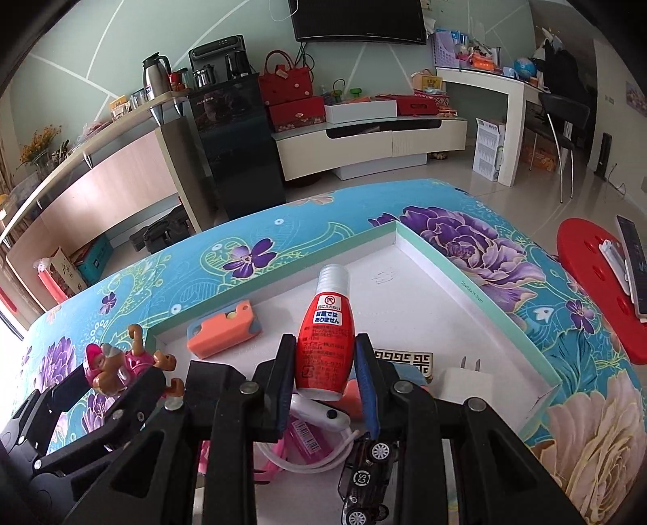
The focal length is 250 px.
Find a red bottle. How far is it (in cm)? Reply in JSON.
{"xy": [326, 343], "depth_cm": 10.8}
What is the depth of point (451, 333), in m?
0.19
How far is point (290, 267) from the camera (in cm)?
23.7
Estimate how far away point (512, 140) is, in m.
1.00
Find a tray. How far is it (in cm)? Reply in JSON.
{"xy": [465, 306], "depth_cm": 19.7}
